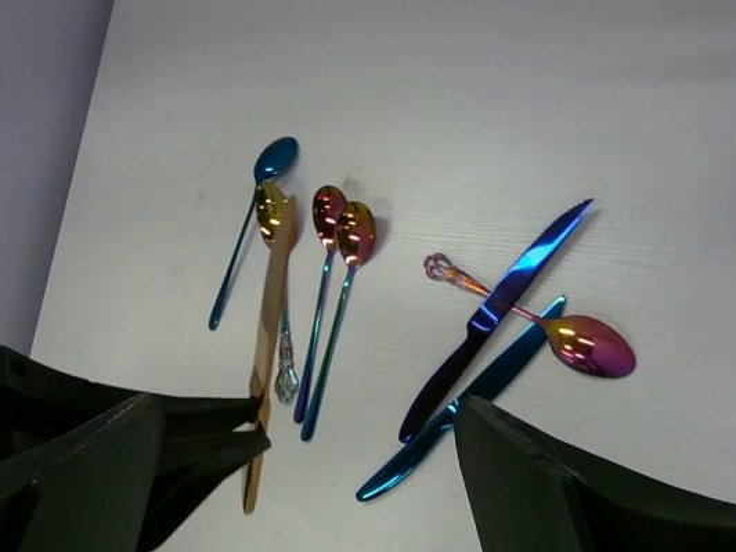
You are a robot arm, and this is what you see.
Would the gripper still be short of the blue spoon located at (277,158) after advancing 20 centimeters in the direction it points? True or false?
True

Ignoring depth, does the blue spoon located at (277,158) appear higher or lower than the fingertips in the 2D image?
Higher

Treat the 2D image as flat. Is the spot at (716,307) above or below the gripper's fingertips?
Above

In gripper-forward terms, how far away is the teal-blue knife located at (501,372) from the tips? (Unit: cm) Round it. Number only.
15

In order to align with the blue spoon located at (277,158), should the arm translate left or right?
left

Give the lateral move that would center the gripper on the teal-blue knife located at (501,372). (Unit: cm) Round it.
right 14

